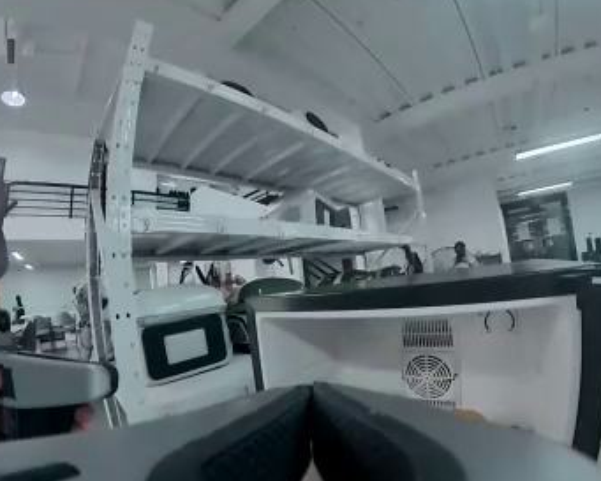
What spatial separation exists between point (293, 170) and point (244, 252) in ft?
1.707

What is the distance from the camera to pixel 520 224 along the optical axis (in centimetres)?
372.9

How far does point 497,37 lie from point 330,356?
2546 millimetres

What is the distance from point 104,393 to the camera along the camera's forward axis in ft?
0.499

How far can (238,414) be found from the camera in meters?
0.076

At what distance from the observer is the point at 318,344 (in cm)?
46.0

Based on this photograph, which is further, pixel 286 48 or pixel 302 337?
pixel 286 48

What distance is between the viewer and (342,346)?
0.505 metres

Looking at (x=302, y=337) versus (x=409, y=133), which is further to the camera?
(x=409, y=133)

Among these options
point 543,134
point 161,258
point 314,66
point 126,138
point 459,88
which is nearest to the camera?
point 126,138

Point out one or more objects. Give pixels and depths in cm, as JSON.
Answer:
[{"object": "fridge", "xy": [455, 349], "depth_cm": 37.7}]

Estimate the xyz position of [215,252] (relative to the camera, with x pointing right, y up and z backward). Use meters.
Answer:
(-0.418, -0.059, -1.284)

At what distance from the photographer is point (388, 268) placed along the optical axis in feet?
6.104

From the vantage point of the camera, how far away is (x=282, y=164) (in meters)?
1.358

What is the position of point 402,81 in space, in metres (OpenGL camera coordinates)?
(0.914, 1.461, -2.150)

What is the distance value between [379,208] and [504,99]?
189.1 centimetres

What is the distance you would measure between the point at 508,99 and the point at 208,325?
3346 mm

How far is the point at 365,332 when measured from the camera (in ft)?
1.584
